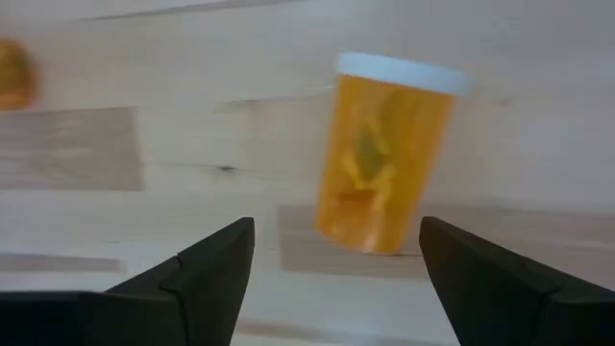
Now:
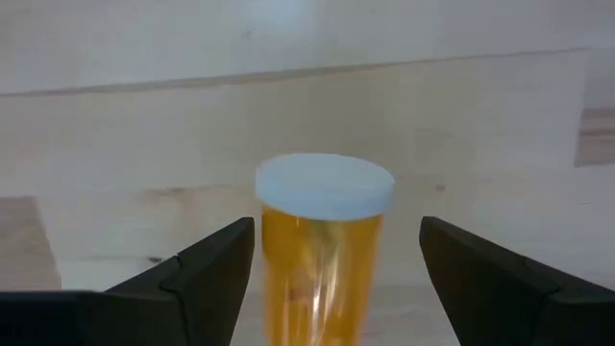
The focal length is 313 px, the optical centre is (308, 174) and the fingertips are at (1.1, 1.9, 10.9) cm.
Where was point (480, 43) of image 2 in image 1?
out of view
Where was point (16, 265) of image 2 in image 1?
[114, 169]
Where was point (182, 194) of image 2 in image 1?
[255, 106]
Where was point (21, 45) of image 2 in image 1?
out of view
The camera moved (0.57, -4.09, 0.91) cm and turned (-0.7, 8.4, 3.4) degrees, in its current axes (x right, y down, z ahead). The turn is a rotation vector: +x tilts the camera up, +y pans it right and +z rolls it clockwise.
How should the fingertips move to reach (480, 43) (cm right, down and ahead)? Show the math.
Same point in image 1: out of view, so can't triangulate
Depth ≈ 11.3 cm
Right of the camera = (x − centre x) × depth / focal length = (480 − 308) × 11.3 / 313 = 6.2 cm
Down from the camera = (y − centre y) × depth / focal length = (43 − 174) × 11.3 / 313 = -4.7 cm
Offset = (right, down, depth) − fingertips = (6.2, -4.7, 11.3) − (1.1, 1.9, 10.9) = (5.1, -6.6, 0.4) cm
Would closing now pinch that exact spot? no
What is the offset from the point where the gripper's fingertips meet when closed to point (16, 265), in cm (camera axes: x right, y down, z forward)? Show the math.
Same point in image 1: (114, 169)
Lens distortion: small
Corrected for the turn = (114, 169) rotated by (0.7, -8.4, -3.4) degrees = (44, 179)
Parallax in y = 179 − 265 = -86 px
Pixels from centre = 179 − 174 = 5 px
Depth = (focal length × move down − pixels from centre × move ahead) / parallax = (313 × (-4.09) − 5 × 0.91) / (-86) = (-1280.17 − 4.55) / (-86) = -1284.72 / (-86) = 14.9 cm
Right of the camera ≈ -14.1 cm
Down from the camera ≈ 4.4 cm
Offset = (right, down, depth) − fingertips = (-14.1, 4.4, 14.9) − (1.1, 1.9, 10.9) = (-15.2, 2.5, 4.0) cm
Would closing now pinch that exact spot? no
